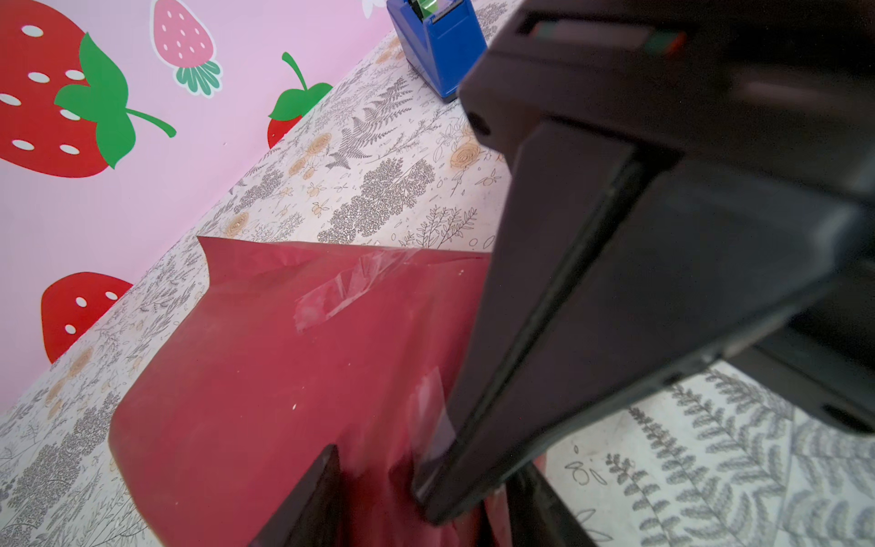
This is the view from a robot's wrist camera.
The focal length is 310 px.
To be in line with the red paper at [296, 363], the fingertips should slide two inches left.
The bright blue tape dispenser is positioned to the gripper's right.
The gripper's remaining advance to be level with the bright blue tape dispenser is eleven inches.
